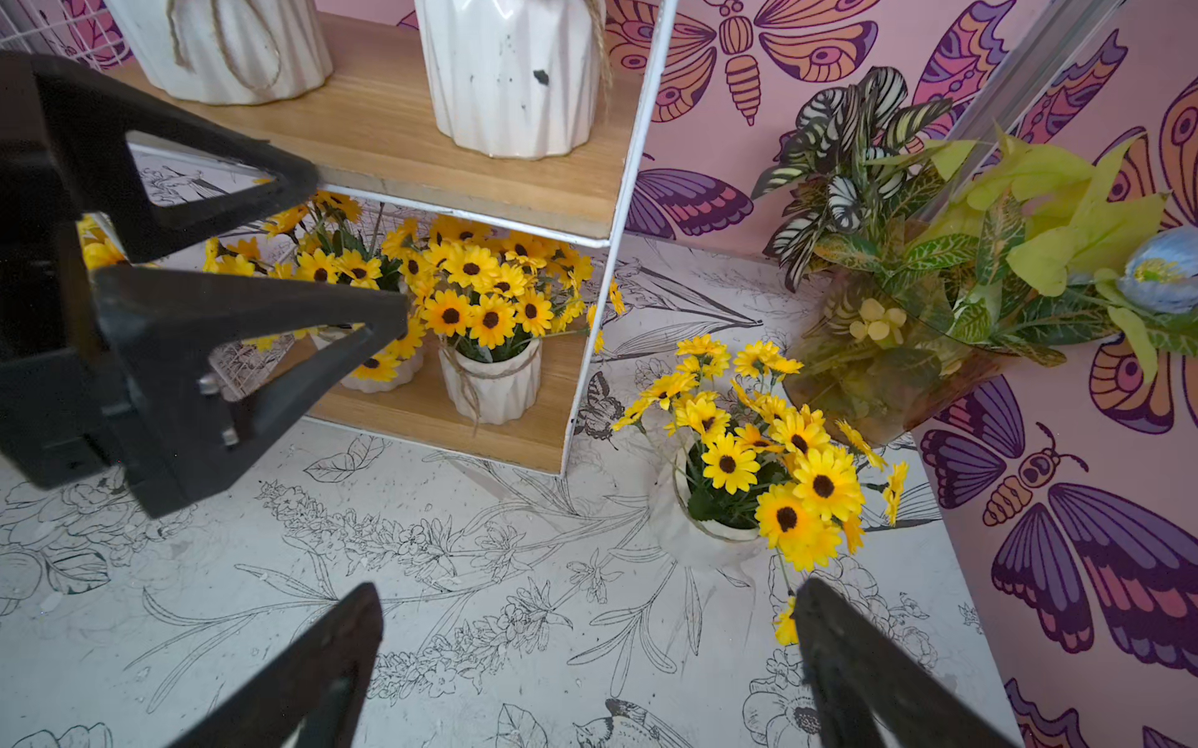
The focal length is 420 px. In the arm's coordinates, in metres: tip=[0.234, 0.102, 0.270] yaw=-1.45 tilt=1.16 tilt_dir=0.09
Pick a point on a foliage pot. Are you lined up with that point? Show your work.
Foliage pot: pixel (493, 391)
Where the gripper would land if it went straight down: (556, 695)
Error right in the picture ≈ -0.068 m
Error up in the picture ≈ 0.191 m
Picture right, in the arm's axes = (cos(yaw), sin(yaw)) = (cos(-1.45), sin(-1.45)) = (0.121, -0.993)
Picture up, in the arm's axes = (-sin(yaw), cos(yaw)) = (0.993, 0.121)
Move = error right × picture right + error up × picture up = -0.068 × (0.121, -0.993) + 0.191 × (0.993, 0.121) = (0.181, 0.091) m
Goal = tip + move = (0.234, 0.102) + (0.181, 0.091) = (0.415, 0.193) m
Length of the move = √(0.181² + 0.091²) = 0.203 m
Lined up (within 0.02 m)? 0.203 ≥ 0.02, so no
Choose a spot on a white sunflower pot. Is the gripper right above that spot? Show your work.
White sunflower pot: pixel (513, 60)
Where the gripper would land if it went straight down: (556, 695)
Error right in the picture ≈ -0.039 m
Error up in the picture ≈ 0.192 m
Picture right, in the arm's axes = (cos(yaw), sin(yaw)) = (cos(-1.45), sin(-1.45)) = (0.121, -0.993)
Picture up, in the arm's axes = (-sin(yaw), cos(yaw)) = (0.993, 0.121)
Move = error right × picture right + error up × picture up = -0.039 × (0.121, -0.993) + 0.192 × (0.993, 0.121) = (0.186, 0.062) m
Goal = tip + move = (0.234, 0.102) + (0.186, 0.062) = (0.420, 0.164) m
Length of the move = √(0.186² + 0.062²) = 0.196 m
Lined up (within 0.02 m)? 0.196 ≥ 0.02, so no
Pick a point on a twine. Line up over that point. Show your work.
Twine: pixel (251, 86)
Where the gripper would land if it went straight down: (556, 695)
Error right in the picture ≈ -0.176 m
Error up in the picture ≈ 0.216 m
Picture right, in the arm's axes = (cos(yaw), sin(yaw)) = (cos(-1.45), sin(-1.45)) = (0.121, -0.993)
Picture up, in the arm's axes = (-sin(yaw), cos(yaw)) = (0.993, 0.121)
Move = error right × picture right + error up × picture up = -0.176 × (0.121, -0.993) + 0.216 × (0.993, 0.121) = (0.193, 0.201) m
Goal = tip + move = (0.234, 0.102) + (0.193, 0.201) = (0.427, 0.303) m
Length of the move = √(0.193² + 0.201²) = 0.279 m
Lined up before moving (within 0.02 m)? 0.279 ≥ 0.02, so no
